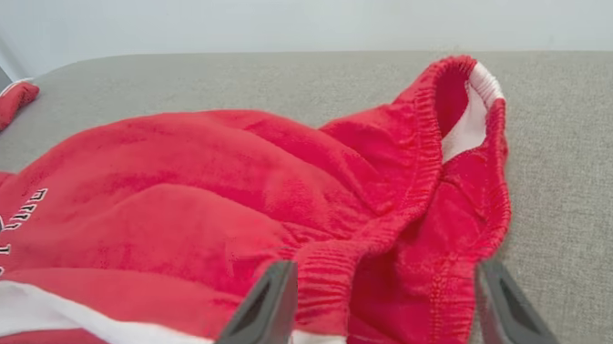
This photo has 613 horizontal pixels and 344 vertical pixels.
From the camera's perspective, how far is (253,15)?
646 mm

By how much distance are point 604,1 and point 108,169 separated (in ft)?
1.47

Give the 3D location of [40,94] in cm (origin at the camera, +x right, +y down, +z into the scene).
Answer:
(-26.3, -7.6, 51.4)

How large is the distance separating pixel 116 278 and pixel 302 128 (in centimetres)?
10.0

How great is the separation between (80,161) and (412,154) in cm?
18.3

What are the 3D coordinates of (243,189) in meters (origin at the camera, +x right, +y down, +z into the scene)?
(-0.027, 0.008, 0.208)

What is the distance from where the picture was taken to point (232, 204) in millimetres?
190

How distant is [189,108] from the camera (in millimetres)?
366

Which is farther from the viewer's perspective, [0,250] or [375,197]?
[0,250]

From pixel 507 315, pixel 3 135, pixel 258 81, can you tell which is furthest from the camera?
pixel 3 135

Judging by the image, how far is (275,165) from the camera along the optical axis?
206 millimetres

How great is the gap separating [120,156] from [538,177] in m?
0.21

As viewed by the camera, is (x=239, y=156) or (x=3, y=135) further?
(x=3, y=135)

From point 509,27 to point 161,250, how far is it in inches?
17.28

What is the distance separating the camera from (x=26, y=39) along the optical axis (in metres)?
0.96

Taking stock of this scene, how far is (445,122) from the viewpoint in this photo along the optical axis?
8.15 inches

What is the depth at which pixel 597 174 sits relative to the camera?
0.623ft

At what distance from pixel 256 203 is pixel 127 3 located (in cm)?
66.7

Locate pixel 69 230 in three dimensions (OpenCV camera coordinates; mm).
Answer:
(-105, 28, 223)

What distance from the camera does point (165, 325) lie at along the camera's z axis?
145 millimetres

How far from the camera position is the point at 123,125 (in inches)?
10.65

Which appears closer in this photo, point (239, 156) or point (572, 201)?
point (572, 201)

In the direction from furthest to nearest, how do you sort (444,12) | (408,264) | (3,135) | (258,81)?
1. (444,12)
2. (3,135)
3. (258,81)
4. (408,264)
